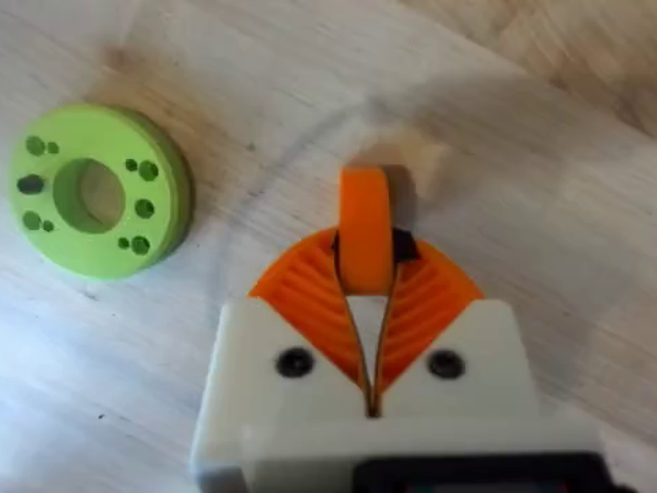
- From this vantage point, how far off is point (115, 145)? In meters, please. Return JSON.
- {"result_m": 0.258}
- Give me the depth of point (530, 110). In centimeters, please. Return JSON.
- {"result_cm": 24.6}
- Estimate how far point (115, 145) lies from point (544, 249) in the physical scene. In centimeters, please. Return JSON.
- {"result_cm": 22.5}
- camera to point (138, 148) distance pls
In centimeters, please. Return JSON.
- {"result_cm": 25.5}
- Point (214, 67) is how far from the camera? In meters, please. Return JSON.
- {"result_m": 0.265}
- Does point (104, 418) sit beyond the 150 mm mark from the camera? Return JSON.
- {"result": true}
